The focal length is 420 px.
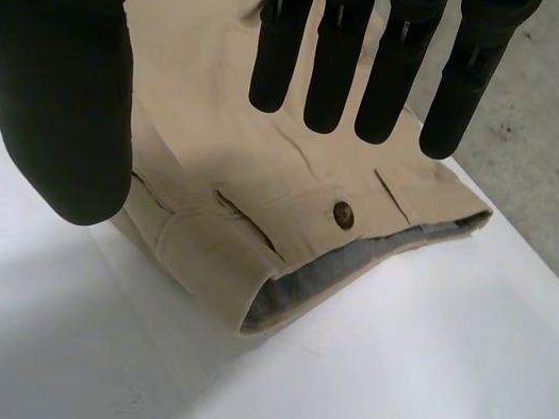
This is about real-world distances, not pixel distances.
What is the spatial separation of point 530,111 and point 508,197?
11.7 cm

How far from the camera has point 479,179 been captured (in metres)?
0.591

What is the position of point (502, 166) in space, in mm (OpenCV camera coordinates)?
(306, -59, 572)

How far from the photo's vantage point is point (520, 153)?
1.825ft

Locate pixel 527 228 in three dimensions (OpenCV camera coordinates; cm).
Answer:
(33.8, 2.5, 56.7)

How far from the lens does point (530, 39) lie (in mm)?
524

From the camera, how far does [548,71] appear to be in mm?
520

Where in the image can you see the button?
[345,215]

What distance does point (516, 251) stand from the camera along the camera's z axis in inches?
20.13

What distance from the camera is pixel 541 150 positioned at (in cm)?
54.2

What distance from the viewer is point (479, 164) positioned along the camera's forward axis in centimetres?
58.8

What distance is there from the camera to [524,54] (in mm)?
531
